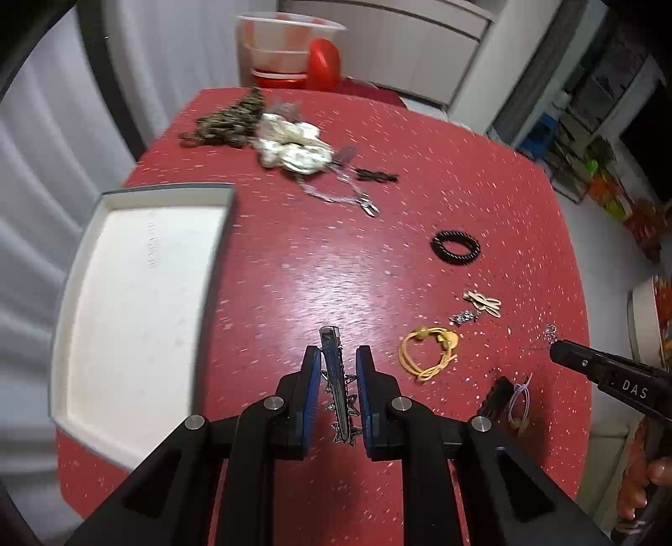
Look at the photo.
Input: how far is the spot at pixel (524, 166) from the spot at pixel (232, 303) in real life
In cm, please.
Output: 57.4 cm.
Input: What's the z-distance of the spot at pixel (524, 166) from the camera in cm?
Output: 39.1 cm.
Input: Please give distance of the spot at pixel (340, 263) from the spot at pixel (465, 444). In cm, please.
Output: 20.9 cm.
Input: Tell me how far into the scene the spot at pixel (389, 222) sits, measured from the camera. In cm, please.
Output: 28.1 cm.
